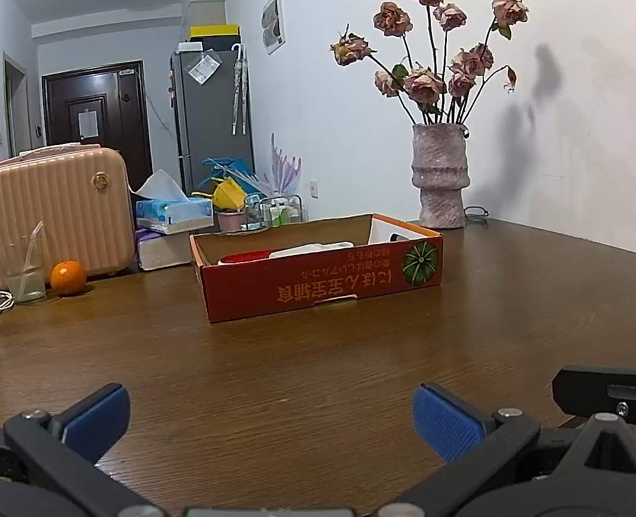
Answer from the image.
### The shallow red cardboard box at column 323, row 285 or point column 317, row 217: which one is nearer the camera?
The shallow red cardboard box at column 323, row 285 is closest.

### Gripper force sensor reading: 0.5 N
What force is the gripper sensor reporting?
The gripper force sensor is reporting 0.5 N.

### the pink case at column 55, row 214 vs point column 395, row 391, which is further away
It's the pink case at column 55, row 214.

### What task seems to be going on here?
The gripper seems to be getting ready to handle items on the table, though it isn't clear which one.

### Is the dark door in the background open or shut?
The dark door in the background is shut.

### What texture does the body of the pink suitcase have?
The pink suitcase has a ribbed surface with raised vertical lines.

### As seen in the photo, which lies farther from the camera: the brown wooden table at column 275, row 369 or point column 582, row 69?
It would be point column 582, row 69.

